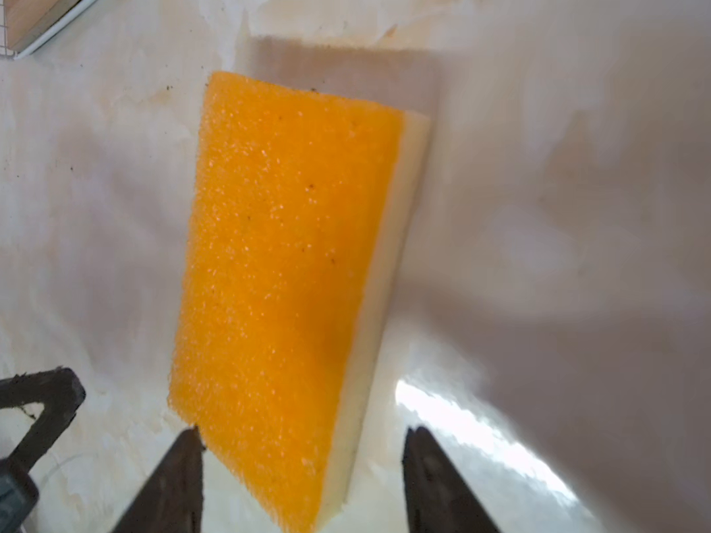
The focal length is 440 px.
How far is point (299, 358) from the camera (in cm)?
12.0
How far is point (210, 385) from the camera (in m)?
0.15
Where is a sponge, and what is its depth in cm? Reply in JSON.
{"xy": [310, 162], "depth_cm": 11.4}
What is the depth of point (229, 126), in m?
0.14
